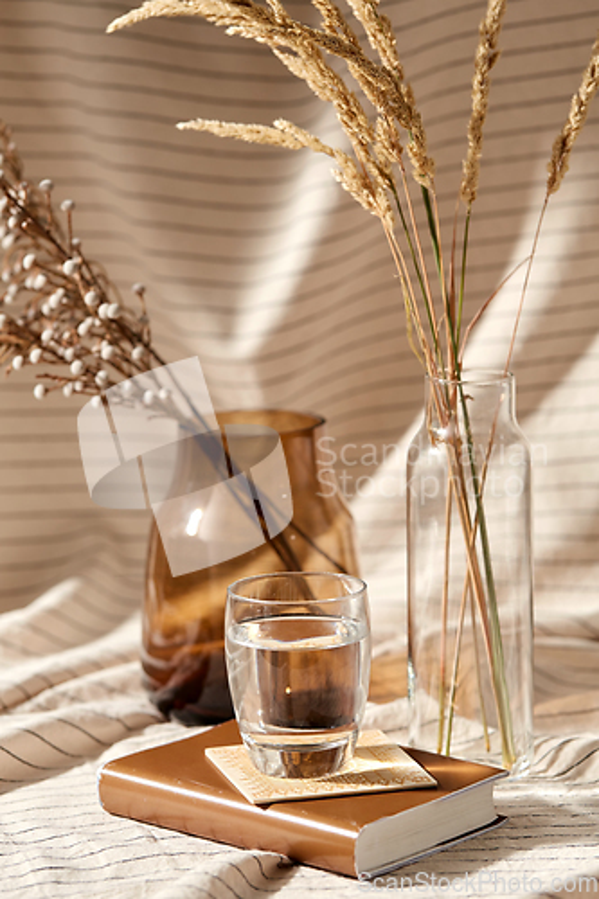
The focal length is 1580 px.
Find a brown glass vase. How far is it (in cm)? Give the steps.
Pixel: (204, 590)
Edge pixels: (153, 702), (322, 421)
Span in the image = √((322 − 153)² + (702 − 421)²) = 328 px
True span ≈ 23.5 cm
Distance = focal length × true span / span in the image = 1580 × 23.5 / 328 = 113.2 cm
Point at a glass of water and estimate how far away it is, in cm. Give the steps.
Pixel: (299, 669)
Edge pixels: (297, 572), (301, 775)
Span in the image = √((301 − 297)² + (775 − 572)²) = 203 px
True span ≈ 11.6 cm
Distance = focal length × true span / span in the image = 1580 × 11.6 / 203 = 90.3 cm
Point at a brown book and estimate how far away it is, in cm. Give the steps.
Pixel: (301, 822)
Edge pixels: (99, 790), (495, 826)
Span in the image = √((495 − 99)² + (826 − 790)²) = 398 px
True span ≈ 22.3 cm
Distance = focal length × true span / span in the image = 1580 × 22.3 / 398 = 88.5 cm
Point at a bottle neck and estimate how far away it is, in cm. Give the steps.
Pixel: (470, 401)
Edge pixels: (425, 407), (513, 398)
Span in the image = √((513 − 425)² + (407 − 398)²) = 88 px
True span ≈ 5.6 cm
Distance = focal length × true span / span in the image = 1580 × 5.6 / 88 = 100.5 cm
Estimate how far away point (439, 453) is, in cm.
100.3
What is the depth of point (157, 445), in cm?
115.0
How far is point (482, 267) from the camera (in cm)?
144.5
